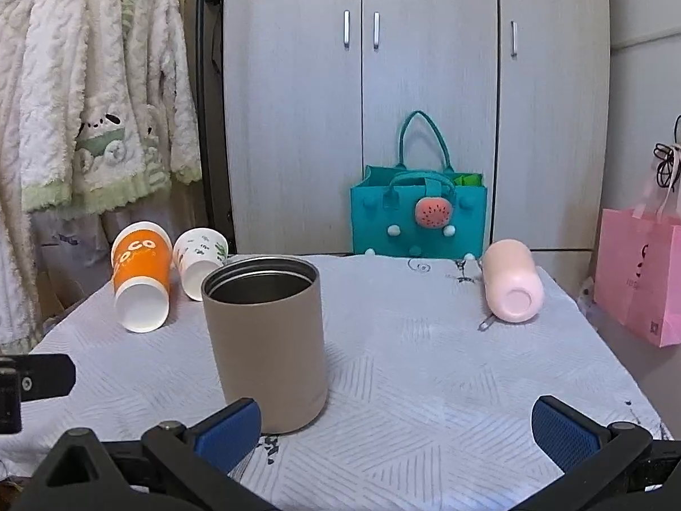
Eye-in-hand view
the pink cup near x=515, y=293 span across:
2.2 inches
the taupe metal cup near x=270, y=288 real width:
2.8 inches
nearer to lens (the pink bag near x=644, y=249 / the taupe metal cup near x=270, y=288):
The taupe metal cup
